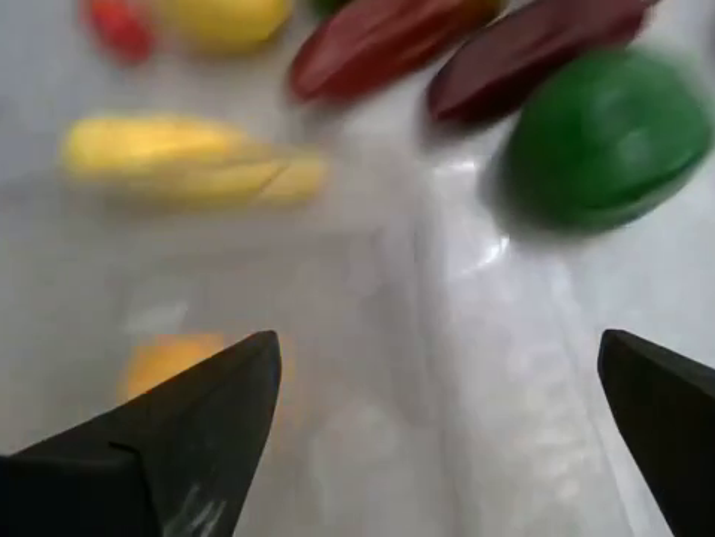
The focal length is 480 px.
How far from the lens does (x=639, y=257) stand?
24.5cm

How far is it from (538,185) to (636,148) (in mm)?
41

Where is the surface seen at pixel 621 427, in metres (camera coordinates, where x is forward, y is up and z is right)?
(0.094, -0.032, 0.054)

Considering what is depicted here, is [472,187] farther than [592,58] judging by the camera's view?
Yes

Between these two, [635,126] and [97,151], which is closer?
[635,126]

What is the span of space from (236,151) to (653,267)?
0.740 feet

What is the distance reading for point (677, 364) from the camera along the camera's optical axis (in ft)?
0.263

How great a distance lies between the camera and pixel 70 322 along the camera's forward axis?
0.273 m

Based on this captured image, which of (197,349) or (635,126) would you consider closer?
(635,126)

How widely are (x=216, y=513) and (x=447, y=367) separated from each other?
18.5 cm

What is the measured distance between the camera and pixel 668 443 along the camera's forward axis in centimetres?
7.9

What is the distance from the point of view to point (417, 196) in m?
0.260

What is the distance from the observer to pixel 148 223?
0.899ft

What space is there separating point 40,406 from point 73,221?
0.333 feet

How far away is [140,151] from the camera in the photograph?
23.8 centimetres

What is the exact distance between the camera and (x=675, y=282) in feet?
0.793

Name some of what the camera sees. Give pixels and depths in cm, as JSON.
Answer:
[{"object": "corn", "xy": [198, 155], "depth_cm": 24.1}]

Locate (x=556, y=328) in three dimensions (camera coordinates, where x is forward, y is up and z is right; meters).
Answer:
(0.246, -0.032, 0.105)
